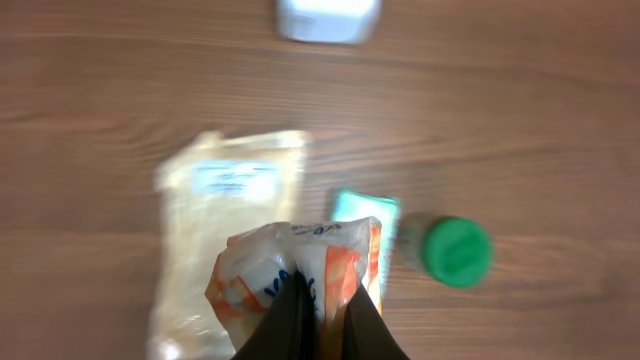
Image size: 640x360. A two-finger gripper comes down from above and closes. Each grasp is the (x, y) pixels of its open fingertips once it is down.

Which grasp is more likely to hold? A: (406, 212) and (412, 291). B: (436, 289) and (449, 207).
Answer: B

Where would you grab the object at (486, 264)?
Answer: [[433, 289], [454, 208]]

